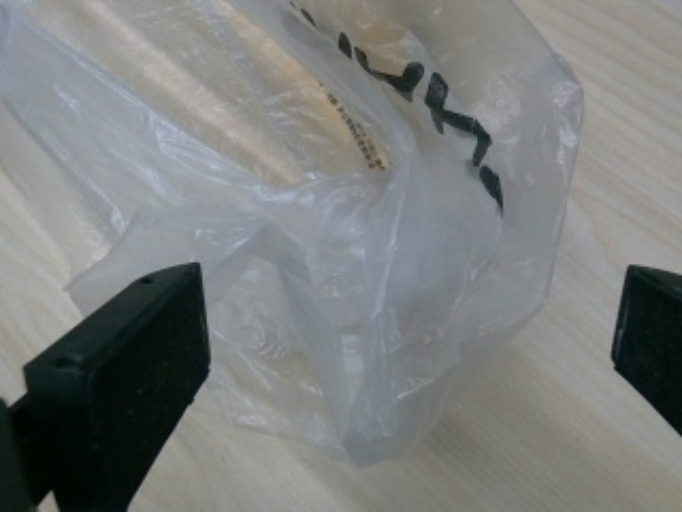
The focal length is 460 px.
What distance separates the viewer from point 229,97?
0.224 meters

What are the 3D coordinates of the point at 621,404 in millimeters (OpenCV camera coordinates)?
(107, 57, 170)

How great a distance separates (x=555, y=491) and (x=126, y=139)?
0.787ft

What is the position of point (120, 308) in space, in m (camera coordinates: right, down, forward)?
(-0.036, 0.009, 0.078)

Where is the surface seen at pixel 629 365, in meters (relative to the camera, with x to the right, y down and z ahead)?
(0.058, 0.022, 0.089)

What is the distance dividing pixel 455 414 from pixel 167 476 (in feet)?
0.384

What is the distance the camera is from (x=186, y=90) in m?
0.228

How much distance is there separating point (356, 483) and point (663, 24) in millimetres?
245

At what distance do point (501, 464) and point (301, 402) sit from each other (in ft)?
0.265

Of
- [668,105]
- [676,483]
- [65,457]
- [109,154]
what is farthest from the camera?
[109,154]

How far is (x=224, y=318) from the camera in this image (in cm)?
19.6

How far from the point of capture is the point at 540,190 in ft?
0.620

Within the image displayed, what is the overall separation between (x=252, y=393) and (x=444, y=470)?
0.081 m

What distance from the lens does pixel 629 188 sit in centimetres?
19.0

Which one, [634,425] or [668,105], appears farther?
[668,105]

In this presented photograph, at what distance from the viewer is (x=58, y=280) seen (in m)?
0.217

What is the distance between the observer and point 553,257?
18.4cm

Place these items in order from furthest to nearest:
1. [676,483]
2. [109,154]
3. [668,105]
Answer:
[109,154] > [668,105] > [676,483]

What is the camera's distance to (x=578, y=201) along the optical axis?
19.1 cm

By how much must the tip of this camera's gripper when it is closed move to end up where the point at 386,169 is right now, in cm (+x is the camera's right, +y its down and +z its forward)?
(0.4, -4.4, 8.7)

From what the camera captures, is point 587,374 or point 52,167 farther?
point 52,167

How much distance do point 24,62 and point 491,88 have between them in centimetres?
23.3

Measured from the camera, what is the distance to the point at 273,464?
18.4 centimetres

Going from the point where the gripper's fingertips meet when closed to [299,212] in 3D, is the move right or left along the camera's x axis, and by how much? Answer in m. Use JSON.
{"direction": "left", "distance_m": 0.033}

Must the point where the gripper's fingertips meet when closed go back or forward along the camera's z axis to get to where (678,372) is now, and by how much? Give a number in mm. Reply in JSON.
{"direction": "back", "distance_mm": 36}

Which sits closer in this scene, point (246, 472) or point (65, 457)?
point (65, 457)

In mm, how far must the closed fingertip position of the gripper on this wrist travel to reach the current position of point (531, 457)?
107
